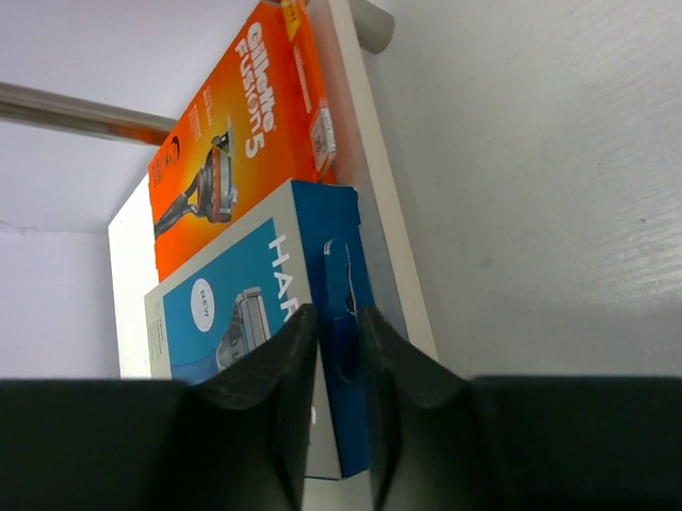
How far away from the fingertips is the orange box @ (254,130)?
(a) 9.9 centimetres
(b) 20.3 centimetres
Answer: (a)
